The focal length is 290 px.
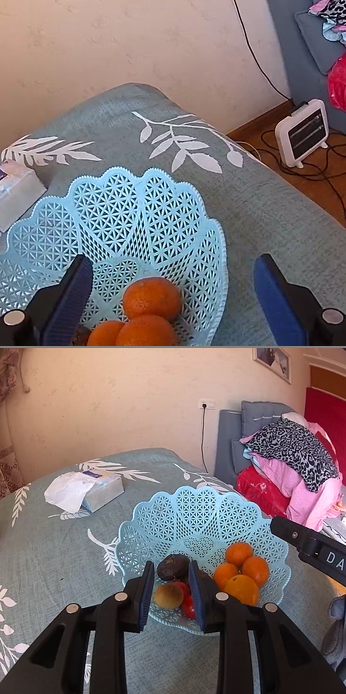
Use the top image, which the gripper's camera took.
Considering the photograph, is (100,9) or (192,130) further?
(100,9)

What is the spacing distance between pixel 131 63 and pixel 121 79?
0.260ft

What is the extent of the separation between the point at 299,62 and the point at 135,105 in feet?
3.92

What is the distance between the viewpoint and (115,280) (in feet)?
0.75

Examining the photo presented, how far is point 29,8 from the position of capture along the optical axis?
91.6 cm

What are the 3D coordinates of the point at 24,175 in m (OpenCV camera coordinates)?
(-0.202, 0.002, 0.362)

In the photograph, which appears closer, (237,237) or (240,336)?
(240,336)

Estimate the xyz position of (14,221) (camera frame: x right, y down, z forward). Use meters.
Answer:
(-0.219, 0.064, 0.355)

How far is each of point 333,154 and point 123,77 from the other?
3.356 ft

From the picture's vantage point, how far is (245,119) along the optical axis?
153.4cm

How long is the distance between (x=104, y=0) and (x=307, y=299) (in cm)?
124.0

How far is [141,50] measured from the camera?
1.17 meters

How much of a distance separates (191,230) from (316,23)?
1.32m

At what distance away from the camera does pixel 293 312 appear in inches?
2.94

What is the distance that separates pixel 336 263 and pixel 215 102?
1323 millimetres

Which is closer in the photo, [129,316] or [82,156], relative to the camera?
[129,316]

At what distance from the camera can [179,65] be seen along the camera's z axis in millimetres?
1267

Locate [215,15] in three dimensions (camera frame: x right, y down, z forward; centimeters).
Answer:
(19.8, -73.8, 121.4)

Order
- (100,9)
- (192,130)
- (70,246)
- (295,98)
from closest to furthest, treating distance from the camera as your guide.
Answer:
(70,246), (192,130), (100,9), (295,98)

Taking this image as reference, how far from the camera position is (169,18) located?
1150 millimetres

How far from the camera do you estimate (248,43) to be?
1337 mm

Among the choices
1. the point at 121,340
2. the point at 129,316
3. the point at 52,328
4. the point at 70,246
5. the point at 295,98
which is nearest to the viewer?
the point at 52,328

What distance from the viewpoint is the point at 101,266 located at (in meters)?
0.25
